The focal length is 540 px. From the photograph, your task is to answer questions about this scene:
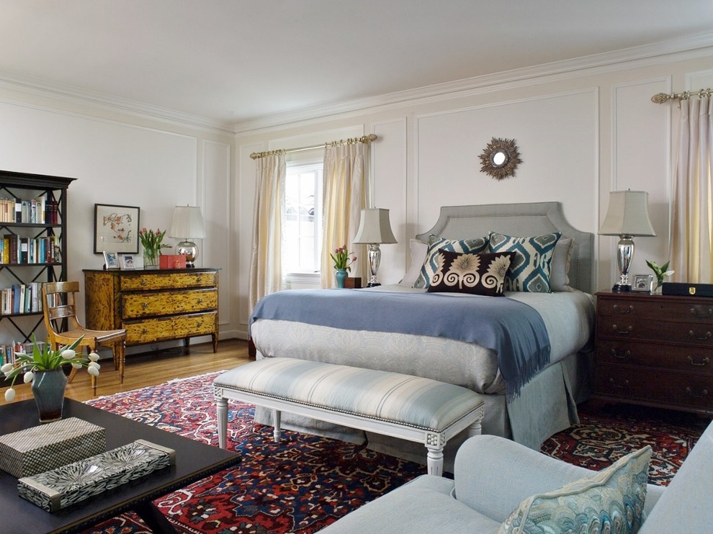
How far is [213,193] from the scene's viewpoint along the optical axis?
637 cm

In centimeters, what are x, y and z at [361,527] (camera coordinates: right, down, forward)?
(1, 58, 120)

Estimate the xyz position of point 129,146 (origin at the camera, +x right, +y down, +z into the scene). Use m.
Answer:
(-2.32, -1.23, 5.54)

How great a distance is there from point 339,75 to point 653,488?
166 inches

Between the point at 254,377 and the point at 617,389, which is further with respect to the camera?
the point at 617,389

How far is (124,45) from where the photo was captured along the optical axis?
400 cm

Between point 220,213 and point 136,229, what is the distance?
112 cm

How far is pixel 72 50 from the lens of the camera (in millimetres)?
4098

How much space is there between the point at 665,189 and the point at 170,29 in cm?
367

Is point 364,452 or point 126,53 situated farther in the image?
point 126,53

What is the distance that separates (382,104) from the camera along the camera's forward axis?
5.30 m

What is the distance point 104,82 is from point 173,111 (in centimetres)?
100

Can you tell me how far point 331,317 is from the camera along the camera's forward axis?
10.1ft

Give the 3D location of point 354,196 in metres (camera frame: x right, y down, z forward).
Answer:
(-0.02, -0.70, 5.39)

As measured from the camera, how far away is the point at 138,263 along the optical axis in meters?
5.55

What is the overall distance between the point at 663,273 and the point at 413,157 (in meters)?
2.37

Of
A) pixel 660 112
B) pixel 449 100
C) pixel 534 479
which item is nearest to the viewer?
pixel 534 479

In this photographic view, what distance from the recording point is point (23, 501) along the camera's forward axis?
1.44 metres

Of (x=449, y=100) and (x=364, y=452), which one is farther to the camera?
(x=449, y=100)

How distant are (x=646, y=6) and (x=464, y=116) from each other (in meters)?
1.75

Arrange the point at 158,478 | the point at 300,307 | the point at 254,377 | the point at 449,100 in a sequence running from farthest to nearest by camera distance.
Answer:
the point at 449,100
the point at 300,307
the point at 254,377
the point at 158,478

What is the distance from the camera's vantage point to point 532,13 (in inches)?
135

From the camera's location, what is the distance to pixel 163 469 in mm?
1639
